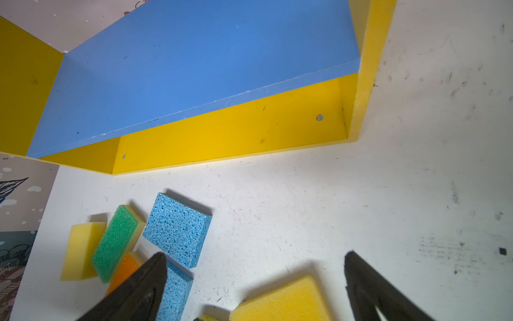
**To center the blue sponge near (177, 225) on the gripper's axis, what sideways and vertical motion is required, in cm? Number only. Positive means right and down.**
[-12.7, 14.1]

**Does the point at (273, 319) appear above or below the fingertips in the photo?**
Below

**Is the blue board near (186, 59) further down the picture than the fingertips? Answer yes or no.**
No

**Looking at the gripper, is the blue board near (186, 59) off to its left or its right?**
left

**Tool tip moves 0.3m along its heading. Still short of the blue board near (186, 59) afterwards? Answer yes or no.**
No

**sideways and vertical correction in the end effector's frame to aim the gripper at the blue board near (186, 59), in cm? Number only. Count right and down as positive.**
[-7.1, -8.8]

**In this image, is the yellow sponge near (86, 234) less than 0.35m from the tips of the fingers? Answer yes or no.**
No

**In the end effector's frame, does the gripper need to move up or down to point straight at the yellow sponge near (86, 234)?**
down

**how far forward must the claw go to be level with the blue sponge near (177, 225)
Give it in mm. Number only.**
159

